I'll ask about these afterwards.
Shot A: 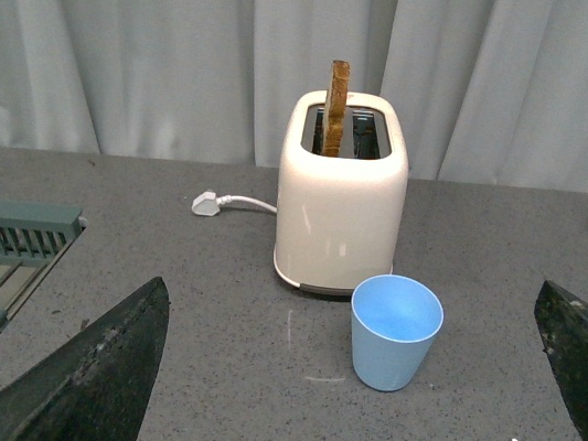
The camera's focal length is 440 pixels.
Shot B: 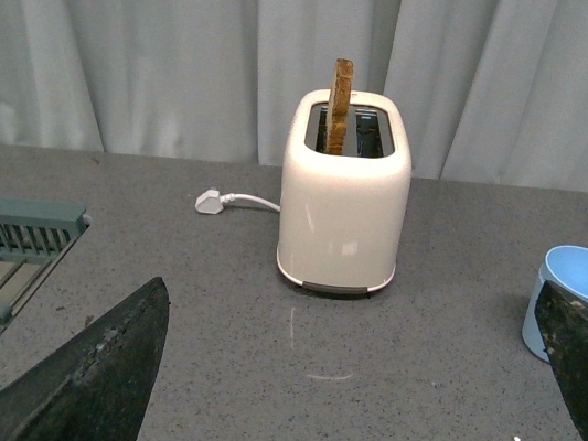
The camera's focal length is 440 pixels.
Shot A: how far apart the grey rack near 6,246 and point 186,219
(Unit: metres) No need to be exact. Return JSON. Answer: {"estimate_m": 0.26}
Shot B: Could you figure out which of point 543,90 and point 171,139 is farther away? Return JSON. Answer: {"estimate": "point 171,139"}
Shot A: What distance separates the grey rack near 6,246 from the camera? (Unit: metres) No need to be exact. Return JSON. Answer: {"estimate_m": 0.63}
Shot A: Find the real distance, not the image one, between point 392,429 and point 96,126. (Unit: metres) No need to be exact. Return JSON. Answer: {"estimate_m": 0.66}
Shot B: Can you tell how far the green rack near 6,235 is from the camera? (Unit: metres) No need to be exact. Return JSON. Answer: {"estimate_m": 0.62}
